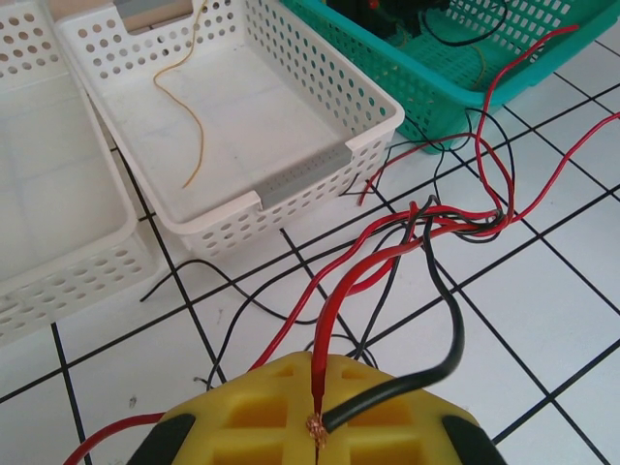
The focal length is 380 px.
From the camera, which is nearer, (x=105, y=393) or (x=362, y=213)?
(x=105, y=393)

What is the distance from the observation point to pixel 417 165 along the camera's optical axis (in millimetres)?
389

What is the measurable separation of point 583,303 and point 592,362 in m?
0.049

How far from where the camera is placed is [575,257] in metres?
0.336

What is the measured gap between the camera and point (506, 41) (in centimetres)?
47.4

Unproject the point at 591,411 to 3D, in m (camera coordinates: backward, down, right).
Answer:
(-0.272, 0.126, 0.203)

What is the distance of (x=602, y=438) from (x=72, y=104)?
1.881 feet

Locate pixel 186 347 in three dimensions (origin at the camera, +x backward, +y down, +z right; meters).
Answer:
(-0.293, 0.086, -0.094)

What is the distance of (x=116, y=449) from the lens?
25.8cm

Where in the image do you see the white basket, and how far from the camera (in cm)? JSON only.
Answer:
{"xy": [373, 131], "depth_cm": 30.1}

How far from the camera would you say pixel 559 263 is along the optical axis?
0.333 meters

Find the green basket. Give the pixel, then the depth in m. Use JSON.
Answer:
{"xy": [426, 97], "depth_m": 0.338}

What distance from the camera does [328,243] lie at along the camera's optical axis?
0.342 m

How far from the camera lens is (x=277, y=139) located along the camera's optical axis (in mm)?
402

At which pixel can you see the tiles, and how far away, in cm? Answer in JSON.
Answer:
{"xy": [562, 292], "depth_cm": 31.9}

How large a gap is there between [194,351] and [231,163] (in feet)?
0.609

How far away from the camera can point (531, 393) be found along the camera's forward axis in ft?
0.910

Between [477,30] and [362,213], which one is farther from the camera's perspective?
[477,30]

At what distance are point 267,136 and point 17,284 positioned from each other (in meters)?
0.256

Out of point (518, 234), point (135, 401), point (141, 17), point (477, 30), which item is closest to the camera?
point (135, 401)
